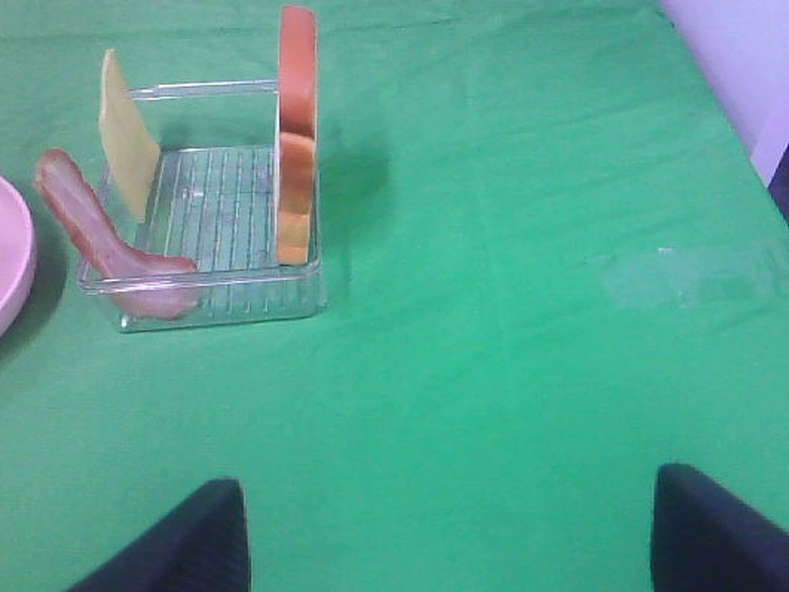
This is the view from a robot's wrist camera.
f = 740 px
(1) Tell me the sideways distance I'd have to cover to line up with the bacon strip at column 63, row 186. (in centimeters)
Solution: left by 20 centimetres
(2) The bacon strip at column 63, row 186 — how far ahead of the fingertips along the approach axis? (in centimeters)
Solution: 31 centimetres
